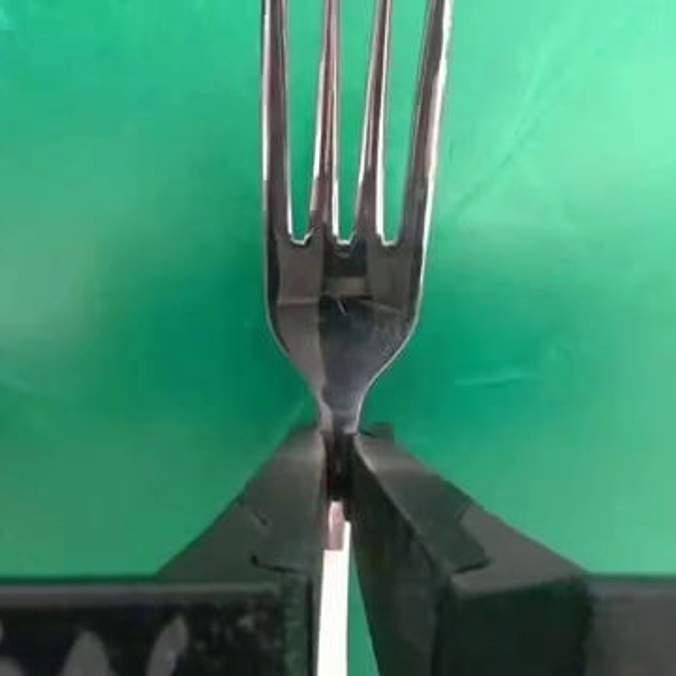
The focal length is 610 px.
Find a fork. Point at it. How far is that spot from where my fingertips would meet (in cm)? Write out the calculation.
Where the fingertips would meet: at (336, 450), depth ≈ 11.0 cm
Fork: at (342, 284), depth ≈ 10.0 cm
Forward = object depth − fingertip depth = 10.0 − 11.0 = -1.0 cm
Right of the fingertips ≈ 0.0 cm
Down from the fingertips ≈ -2.9 cm
Straight-line distance = √(forward² + right² + down²) = √((-1.0)² + 0.0² + (-2.9)²) = 3.1 cm
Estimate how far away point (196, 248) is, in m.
0.126
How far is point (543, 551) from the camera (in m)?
0.063
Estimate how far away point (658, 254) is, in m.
0.123
